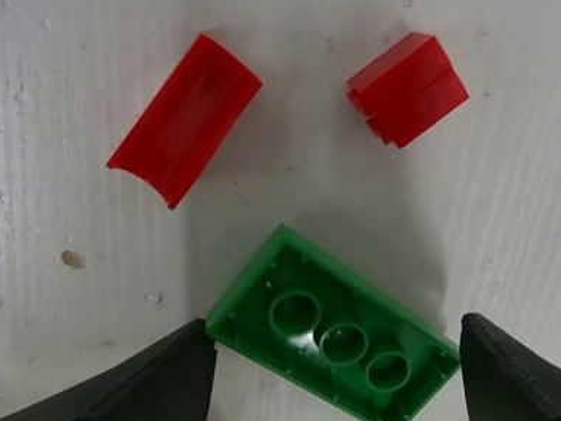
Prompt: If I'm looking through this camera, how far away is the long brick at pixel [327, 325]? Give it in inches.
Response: 5.6 in

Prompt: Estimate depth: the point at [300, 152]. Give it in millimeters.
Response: 140 mm

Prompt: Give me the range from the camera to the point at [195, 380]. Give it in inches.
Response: 5.2 in

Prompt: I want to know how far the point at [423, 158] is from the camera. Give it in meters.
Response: 0.143 m

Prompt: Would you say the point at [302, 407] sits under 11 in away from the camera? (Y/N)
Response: Y

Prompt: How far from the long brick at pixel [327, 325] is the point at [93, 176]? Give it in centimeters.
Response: 6.4 cm

